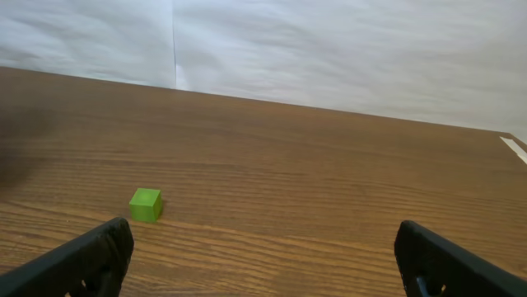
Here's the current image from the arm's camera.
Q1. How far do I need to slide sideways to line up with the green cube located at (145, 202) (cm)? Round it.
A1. left 13 centimetres

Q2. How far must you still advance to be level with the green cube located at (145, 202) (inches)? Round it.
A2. 6 inches

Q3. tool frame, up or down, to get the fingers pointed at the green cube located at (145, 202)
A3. down

